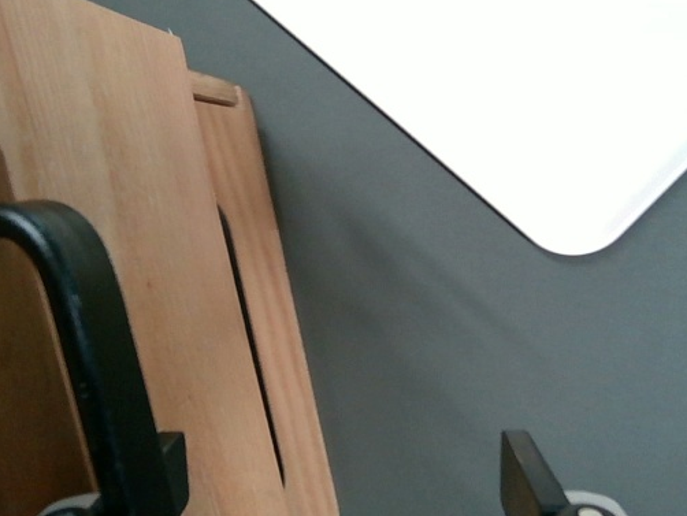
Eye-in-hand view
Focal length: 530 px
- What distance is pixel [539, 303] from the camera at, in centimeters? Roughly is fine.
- around 34 centimeters
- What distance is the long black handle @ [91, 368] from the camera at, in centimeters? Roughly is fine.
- around 10 centimeters
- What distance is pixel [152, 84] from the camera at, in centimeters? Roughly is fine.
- around 22 centimeters
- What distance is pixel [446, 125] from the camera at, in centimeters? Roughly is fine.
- around 34 centimeters
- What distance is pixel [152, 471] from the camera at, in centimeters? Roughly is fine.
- around 12 centimeters
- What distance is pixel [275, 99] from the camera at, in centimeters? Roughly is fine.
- around 38 centimeters
